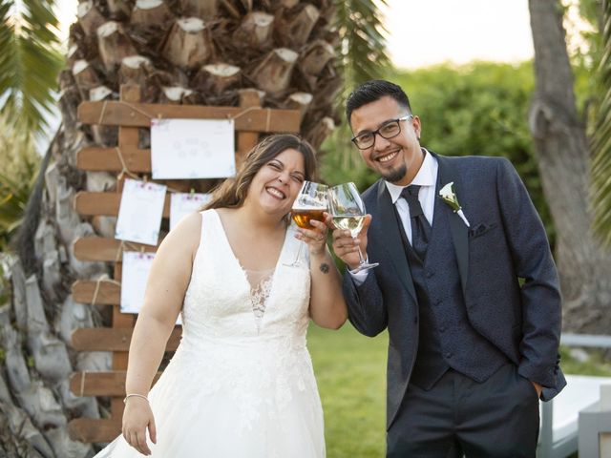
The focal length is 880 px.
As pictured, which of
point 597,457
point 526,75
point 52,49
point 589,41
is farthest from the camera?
point 526,75

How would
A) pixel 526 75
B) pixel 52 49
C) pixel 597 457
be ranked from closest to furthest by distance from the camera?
pixel 597 457 < pixel 52 49 < pixel 526 75

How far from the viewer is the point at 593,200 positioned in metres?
5.06

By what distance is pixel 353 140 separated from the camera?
319 cm

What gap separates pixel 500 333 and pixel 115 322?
6.80ft

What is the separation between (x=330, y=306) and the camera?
3328 mm

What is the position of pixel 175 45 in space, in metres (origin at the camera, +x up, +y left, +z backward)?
(0.93, 0.66, -4.45)

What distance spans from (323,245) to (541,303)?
0.81 m

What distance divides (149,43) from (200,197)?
0.86m

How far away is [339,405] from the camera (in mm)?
8242

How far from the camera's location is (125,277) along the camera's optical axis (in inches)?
171

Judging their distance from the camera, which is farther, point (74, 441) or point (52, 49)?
point (52, 49)

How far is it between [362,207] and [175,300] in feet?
2.68

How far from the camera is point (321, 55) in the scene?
472cm

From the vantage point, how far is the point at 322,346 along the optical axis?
37.9 ft

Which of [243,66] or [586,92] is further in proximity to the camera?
[586,92]

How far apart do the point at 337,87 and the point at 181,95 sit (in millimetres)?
958

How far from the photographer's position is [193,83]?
4543 millimetres

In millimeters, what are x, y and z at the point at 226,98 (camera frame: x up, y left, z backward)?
(663, 400, -4484)

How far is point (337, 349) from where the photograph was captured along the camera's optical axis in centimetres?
1131

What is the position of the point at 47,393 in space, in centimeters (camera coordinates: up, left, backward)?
(-86, 134, -459)

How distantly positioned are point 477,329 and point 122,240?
1.98 m
